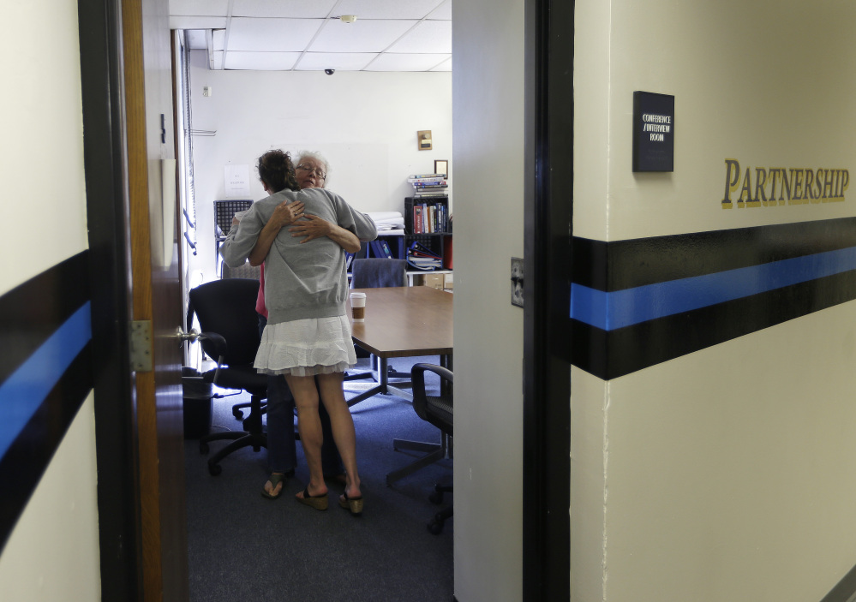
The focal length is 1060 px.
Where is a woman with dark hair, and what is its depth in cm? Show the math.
Position in the image: (308, 316)
Opposite edges: (284, 154), (326, 509)
Apparent size = √((326 - 284)² + (509 - 154)²) = 357 px
Real size ≈ 157.6 cm
Distance = focal length · real size / apparent size = 1060 · 157.6 / 357 = 467.9 cm
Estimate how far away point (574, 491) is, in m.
3.357
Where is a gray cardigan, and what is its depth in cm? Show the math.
Position in the image: (299, 262)
Opposite edges: (297, 318), (306, 188)
Apparent size = √((306 - 297)² + (318 - 188)²) = 130 px
Real size ≈ 57.3 cm
Distance = focal length · real size / apparent size = 1060 · 57.3 / 130 = 467.2 cm
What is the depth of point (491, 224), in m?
3.642
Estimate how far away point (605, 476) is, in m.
3.266
